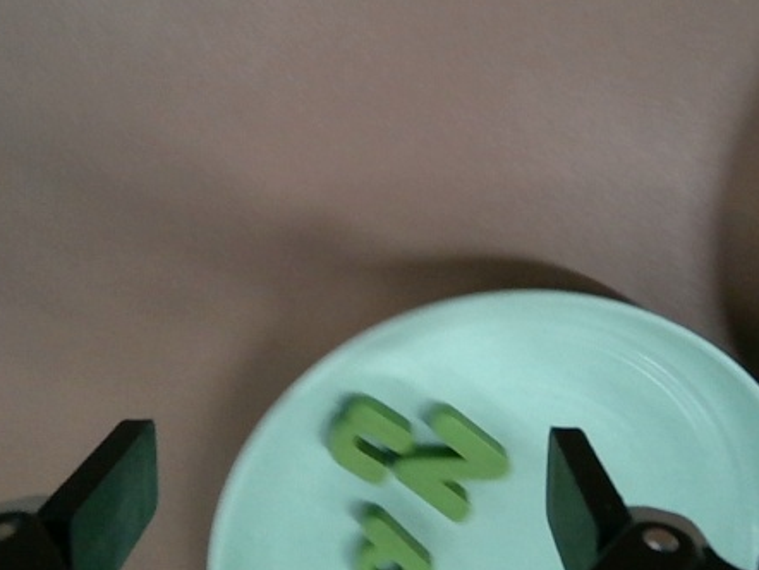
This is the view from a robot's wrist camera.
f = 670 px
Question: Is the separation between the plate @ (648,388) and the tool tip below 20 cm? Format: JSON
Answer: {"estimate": true}

